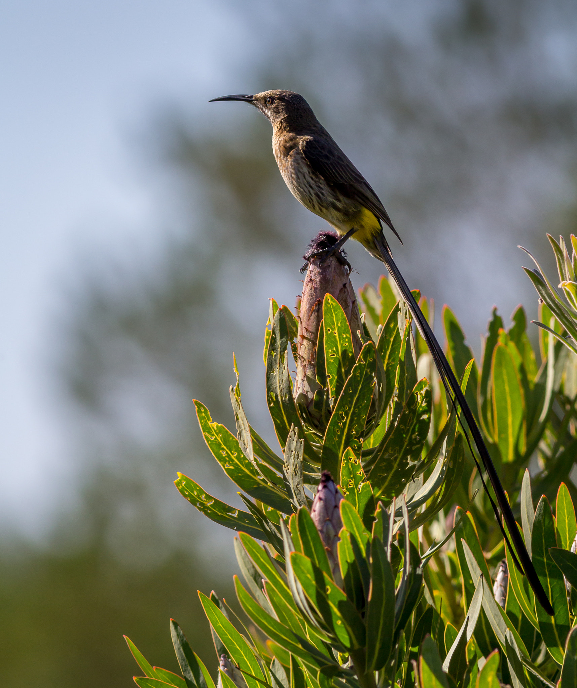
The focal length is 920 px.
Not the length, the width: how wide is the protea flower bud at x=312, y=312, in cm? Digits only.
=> 4.3
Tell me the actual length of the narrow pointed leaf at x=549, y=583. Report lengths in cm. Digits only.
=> 10.3
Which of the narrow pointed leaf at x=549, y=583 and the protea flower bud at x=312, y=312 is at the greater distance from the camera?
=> protea flower bud
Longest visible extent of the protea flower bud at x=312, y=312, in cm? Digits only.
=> 12.4
